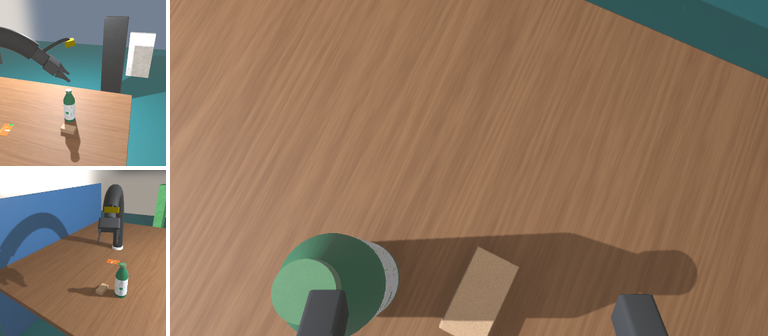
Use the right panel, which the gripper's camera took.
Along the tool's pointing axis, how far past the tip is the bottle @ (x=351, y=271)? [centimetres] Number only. 9.2
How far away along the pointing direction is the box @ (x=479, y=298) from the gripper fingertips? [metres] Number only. 0.161
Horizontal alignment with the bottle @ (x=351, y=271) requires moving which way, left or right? left
